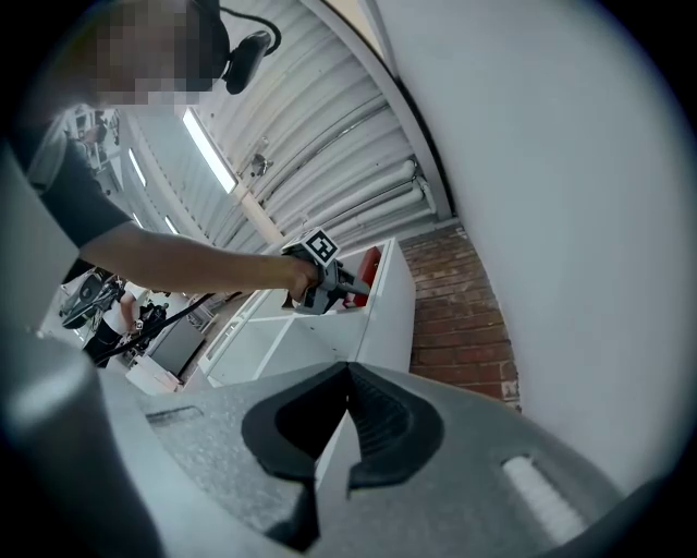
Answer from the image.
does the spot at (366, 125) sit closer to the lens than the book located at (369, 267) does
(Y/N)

N

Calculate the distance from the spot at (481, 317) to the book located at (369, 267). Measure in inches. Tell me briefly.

It comes to 17.5in.

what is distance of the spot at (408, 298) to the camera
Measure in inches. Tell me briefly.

That's 22.5in.

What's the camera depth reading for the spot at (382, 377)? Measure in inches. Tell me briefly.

Looks like 3.4in.

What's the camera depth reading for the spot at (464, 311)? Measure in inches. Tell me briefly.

Looks like 21.5in.

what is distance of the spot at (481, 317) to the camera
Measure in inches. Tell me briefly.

The camera is 19.0in from the spot at (481, 317).

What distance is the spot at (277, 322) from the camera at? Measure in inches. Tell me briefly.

I'd say 23.6in.

